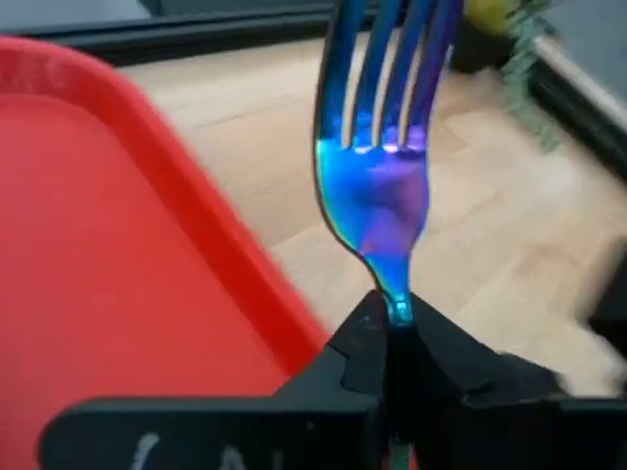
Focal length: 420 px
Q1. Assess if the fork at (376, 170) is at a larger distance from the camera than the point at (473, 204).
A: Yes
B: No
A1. B

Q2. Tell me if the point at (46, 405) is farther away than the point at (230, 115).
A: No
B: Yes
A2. A

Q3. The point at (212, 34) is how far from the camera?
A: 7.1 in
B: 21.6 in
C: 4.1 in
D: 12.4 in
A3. D

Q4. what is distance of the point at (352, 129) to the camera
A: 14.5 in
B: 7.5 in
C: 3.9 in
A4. C

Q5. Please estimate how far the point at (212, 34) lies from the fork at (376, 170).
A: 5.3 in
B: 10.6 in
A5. B

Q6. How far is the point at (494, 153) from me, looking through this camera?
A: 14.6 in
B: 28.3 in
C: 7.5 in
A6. A

